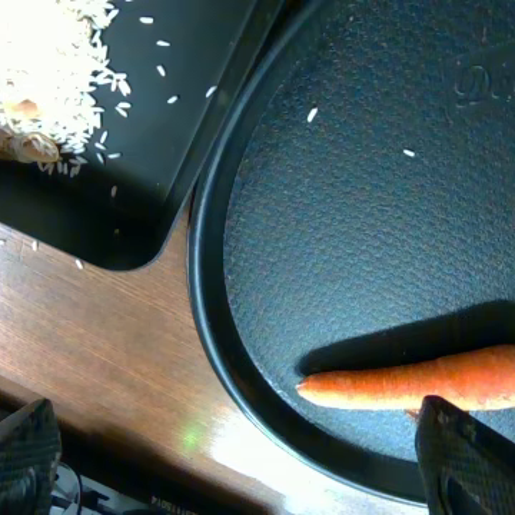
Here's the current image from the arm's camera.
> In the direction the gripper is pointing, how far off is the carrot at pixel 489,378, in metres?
about 0.118 metres
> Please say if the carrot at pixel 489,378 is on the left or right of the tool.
right
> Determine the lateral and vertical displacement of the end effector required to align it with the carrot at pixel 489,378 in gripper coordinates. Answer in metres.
0.130 metres to the right, 0.090 metres down
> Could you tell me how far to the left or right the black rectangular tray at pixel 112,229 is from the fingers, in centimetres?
6.3 centimetres to the left
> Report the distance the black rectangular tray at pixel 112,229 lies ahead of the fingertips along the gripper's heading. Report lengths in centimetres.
about 14.2 centimetres
